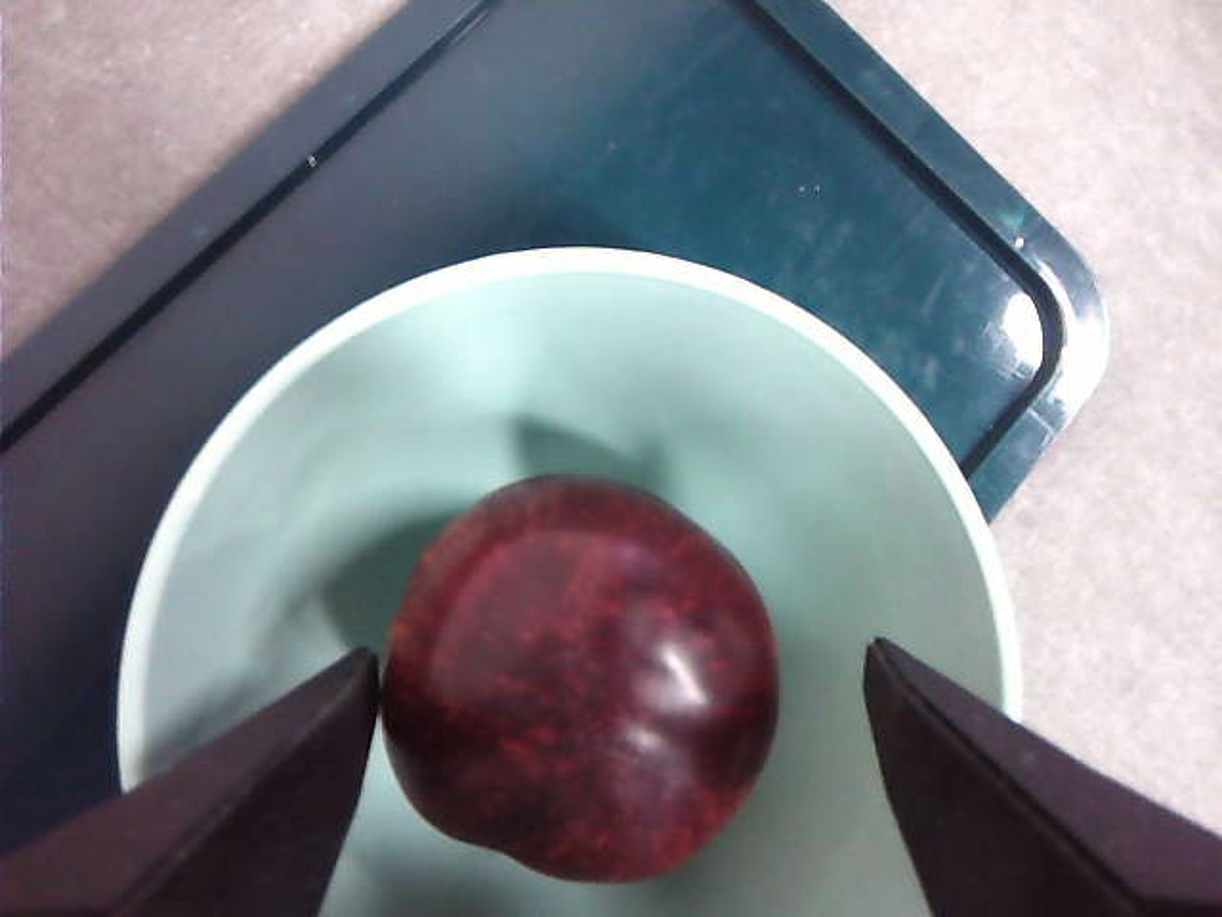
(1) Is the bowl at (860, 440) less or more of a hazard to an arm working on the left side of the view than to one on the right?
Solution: less
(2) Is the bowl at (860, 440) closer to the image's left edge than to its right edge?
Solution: no
